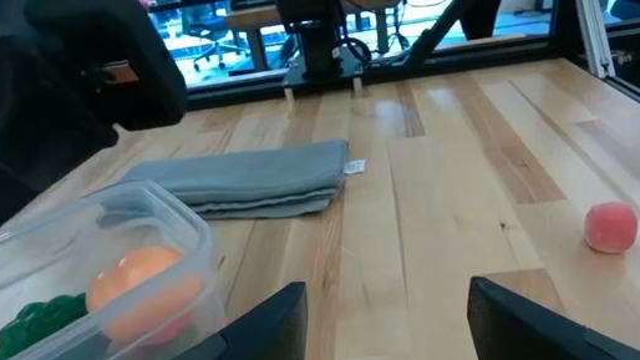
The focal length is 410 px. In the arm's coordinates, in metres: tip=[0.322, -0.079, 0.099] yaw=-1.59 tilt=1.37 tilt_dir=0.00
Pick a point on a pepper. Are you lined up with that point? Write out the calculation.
Pepper: at (42, 318)
Where the gripper would land, going straight down: below the picture
Error right in the picture ~ -0.177 m
Error up in the picture ~ 0.070 m
Picture right, in the arm's axes = (cos(yaw), sin(yaw)) = (cos(-1.59), sin(-1.59)) = (-0.019, -1.000)
Picture up, in the arm's axes = (-sin(yaw), cos(yaw)) = (1.000, -0.019)
Move = error right * picture right + error up * picture up = -0.177 * (-0.019, -1.000) + 0.070 * (1.000, -0.019) = (0.073, 0.176) m
Target = tip + move = (0.322, -0.079) + (0.073, 0.176) = (0.395, 0.097) m
Distance to move = sqrt(0.073**2 + 0.176**2) = 0.191 m
Lined up (within 0.02 m)? 0.191 >= 0.02, so no
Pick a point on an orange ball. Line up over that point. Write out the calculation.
Orange ball: at (146, 262)
Where the gripper would land, going straight down: below the picture
Error right in the picture ~ -0.117 m
Error up in the picture ~ 0.080 m
Picture right, in the arm's axes = (cos(yaw), sin(yaw)) = (cos(-1.59), sin(-1.59)) = (-0.019, -1.000)
Picture up, in the arm's axes = (-sin(yaw), cos(yaw)) = (1.000, -0.019)
Move = error right * picture right + error up * picture up = -0.117 * (-0.019, -1.000) + 0.080 * (1.000, -0.019) = (0.082, 0.115) m
Target = tip + move = (0.322, -0.079) + (0.082, 0.115) = (0.404, 0.036) m
Distance to move = sqrt(0.082**2 + 0.115**2) = 0.141 m
Lined up before the move (within 0.02 m)? 0.141 >= 0.02, so no
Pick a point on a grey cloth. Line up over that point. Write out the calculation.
Grey cloth: at (282, 183)
Where the gripper would land, going straight down: below the picture
Error right in the picture ~ -0.082 m
Error up in the picture ~ 0.260 m
Picture right, in the arm's axes = (cos(yaw), sin(yaw)) = (cos(-1.59), sin(-1.59)) = (-0.019, -1.000)
Picture up, in the arm's axes = (-sin(yaw), cos(yaw)) = (1.000, -0.019)
Move = error right * picture right + error up * picture up = -0.082 * (-0.019, -1.000) + 0.260 * (1.000, -0.019) = (0.262, 0.077) m
Target = tip + move = (0.322, -0.079) + (0.262, 0.077) = (0.584, -0.002) m
Distance to move = sqrt(0.262**2 + 0.077**2) = 0.273 m
Lined up before the move (within 0.02 m)? 0.273 >= 0.02, so no
